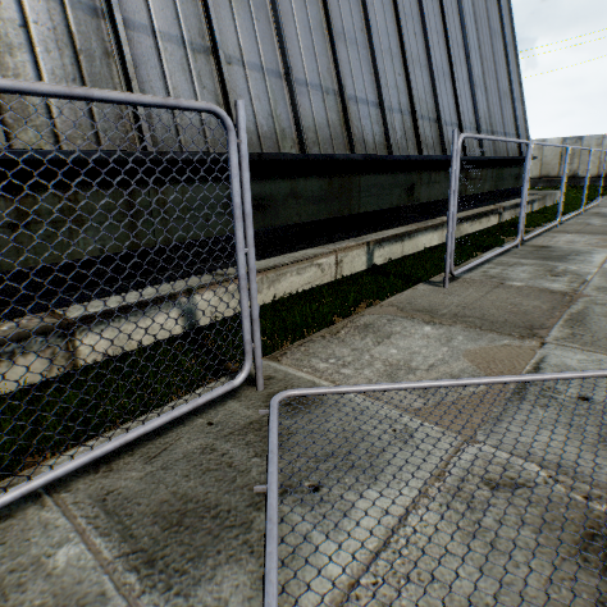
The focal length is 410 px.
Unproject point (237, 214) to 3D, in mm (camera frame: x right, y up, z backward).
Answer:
(-474, 640, -2906)

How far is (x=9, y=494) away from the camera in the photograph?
214cm

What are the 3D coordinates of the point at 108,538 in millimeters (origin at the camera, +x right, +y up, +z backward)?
(-977, -1171, -2087)

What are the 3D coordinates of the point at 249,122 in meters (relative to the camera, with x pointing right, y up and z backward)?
(-0.82, 2.74, -6.07)

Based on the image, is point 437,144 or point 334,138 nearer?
point 334,138

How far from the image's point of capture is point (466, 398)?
320 centimetres

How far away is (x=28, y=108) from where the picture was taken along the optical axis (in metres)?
4.01

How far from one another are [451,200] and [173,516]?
202 inches

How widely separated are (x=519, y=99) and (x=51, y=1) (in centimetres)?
1766

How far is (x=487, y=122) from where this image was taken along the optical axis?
13637 millimetres

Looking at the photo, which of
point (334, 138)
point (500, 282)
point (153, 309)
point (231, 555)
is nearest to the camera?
point (231, 555)

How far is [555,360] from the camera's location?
3763 mm

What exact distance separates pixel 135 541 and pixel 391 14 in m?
11.1

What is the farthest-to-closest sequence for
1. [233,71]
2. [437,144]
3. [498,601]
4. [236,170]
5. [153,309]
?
[437,144]
[233,71]
[153,309]
[236,170]
[498,601]

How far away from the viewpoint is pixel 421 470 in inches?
97.3

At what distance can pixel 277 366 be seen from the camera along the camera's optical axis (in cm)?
383

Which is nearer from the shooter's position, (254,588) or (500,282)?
(254,588)

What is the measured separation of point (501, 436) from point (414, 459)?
2.16ft

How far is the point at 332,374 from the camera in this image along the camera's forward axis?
3652 mm

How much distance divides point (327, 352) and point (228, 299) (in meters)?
1.70

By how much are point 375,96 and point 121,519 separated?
351 inches

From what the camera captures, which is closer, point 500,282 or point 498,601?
point 498,601

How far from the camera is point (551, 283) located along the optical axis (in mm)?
6144
